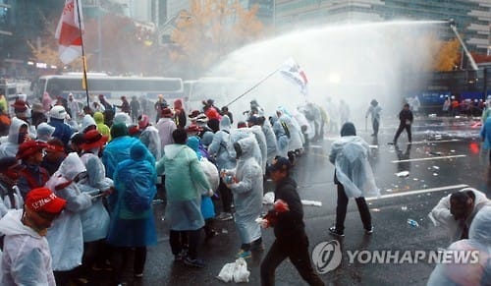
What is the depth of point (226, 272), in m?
5.201
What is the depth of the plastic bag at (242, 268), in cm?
517.2
